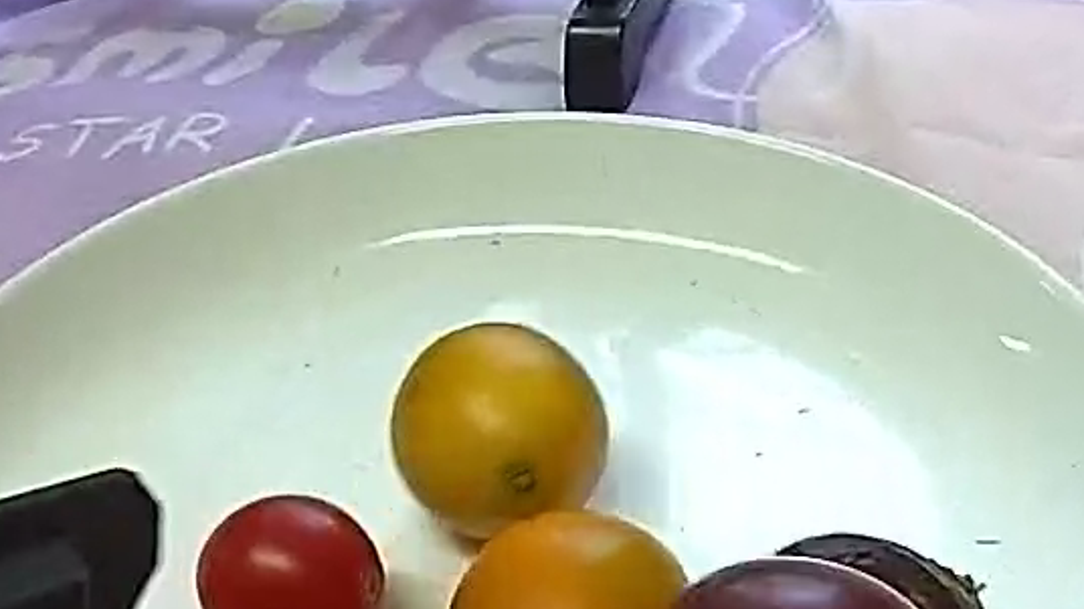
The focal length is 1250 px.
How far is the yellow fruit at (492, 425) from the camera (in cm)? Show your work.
Physical span ≈ 3.7 cm
Endpoints: (394, 459), (595, 390)
Apparent span = sqrt((595 - 394)^2 + (459 - 390)^2) = 213 px
Depth = focal length * physical span / apparent span = 1250 * 3.7 / 213 = 21.7 cm
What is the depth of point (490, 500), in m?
0.211
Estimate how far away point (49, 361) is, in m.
0.249
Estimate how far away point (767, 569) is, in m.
0.151
